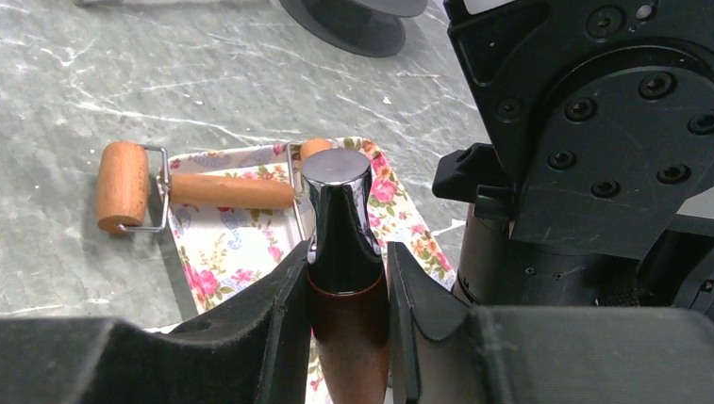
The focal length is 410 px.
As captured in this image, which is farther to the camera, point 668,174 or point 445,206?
point 445,206

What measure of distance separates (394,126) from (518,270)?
13.91 inches

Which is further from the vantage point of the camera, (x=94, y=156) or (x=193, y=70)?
(x=193, y=70)

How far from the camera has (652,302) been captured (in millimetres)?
138

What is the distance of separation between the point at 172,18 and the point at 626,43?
455 millimetres

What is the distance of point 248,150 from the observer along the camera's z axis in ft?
1.145

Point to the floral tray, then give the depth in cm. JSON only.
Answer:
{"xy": [227, 250], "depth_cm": 30.5}

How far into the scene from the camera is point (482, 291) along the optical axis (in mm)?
161

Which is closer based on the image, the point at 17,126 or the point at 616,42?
the point at 616,42

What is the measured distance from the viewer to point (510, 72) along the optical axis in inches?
3.45

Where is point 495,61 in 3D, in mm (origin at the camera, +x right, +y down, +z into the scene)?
(30, -31, 88)

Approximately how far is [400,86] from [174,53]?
269 mm

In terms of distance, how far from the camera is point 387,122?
478mm

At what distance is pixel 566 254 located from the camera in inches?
5.26

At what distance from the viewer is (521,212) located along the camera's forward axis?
0.356 feet

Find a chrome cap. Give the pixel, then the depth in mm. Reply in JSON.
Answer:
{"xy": [339, 203], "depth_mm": 98}

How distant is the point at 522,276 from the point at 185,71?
36.7 centimetres

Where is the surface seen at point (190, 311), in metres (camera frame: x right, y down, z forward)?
(-0.110, 0.073, 0.275)

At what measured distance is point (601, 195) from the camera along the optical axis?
3.80 inches
